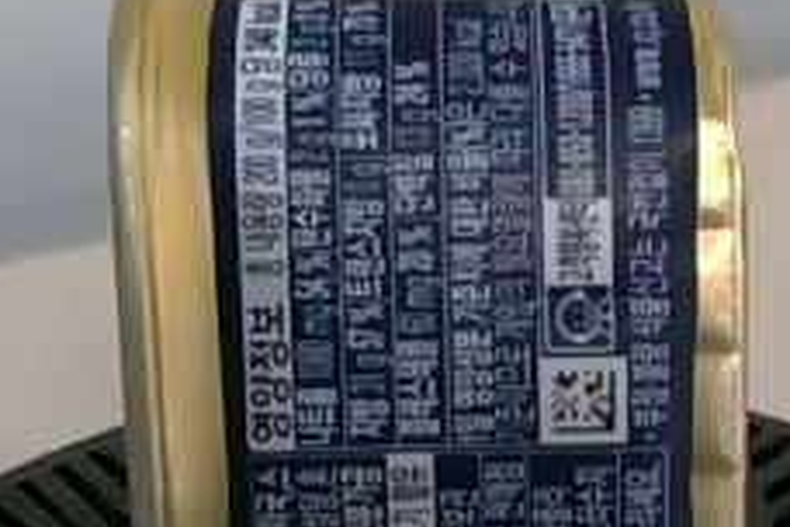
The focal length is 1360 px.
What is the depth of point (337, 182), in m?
0.100
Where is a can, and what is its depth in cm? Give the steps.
Location: (431, 213)
Edges: (131, 499), (744, 474)
Size in pixels = √((744 − 131)² + (499 − 474)²) = 614 px
Real size ≈ 4.7 cm
Distance = focal length × real size ÷ size in pixels = 1360 × 4.7 ÷ 614 = 10.4 cm
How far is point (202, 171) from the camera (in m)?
0.099
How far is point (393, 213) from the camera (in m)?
0.100
